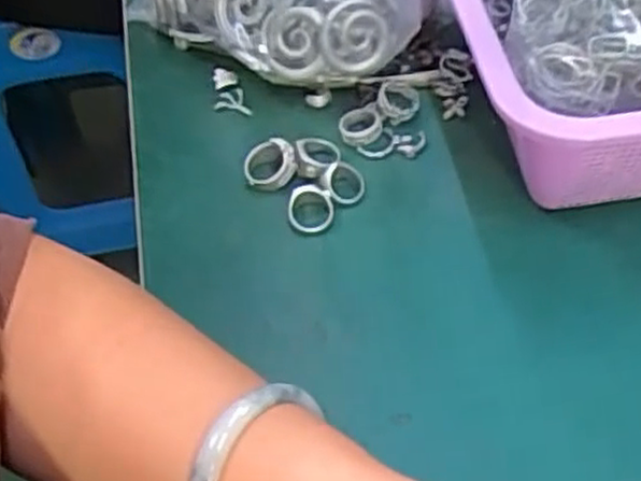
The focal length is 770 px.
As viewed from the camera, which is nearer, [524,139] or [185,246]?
[524,139]

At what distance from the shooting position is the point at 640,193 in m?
0.39

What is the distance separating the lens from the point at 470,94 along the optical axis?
18.17 inches

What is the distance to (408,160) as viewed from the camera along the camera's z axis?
1.427ft

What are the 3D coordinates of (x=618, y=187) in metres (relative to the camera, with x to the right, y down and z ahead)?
(0.148, -0.025, 0.382)

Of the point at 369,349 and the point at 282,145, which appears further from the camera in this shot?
the point at 282,145

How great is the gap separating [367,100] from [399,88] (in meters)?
0.02

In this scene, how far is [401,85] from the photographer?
46.3cm

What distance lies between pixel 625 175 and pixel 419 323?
0.12m

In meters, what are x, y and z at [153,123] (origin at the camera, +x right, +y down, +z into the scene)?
(-0.094, -0.064, 0.465)

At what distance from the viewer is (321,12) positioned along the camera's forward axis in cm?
44.5

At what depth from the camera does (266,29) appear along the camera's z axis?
0.45 meters

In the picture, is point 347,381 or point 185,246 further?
point 185,246

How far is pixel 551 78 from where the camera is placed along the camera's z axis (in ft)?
1.21

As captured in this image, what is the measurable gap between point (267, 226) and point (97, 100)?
1.12 m

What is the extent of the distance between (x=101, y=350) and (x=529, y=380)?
0.615 feet

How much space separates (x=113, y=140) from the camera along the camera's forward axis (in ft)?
4.90

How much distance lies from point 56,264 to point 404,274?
160mm

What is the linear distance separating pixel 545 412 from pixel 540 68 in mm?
159

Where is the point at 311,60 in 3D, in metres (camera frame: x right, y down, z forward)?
(-0.004, -0.096, 0.448)

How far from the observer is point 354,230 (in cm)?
40.5
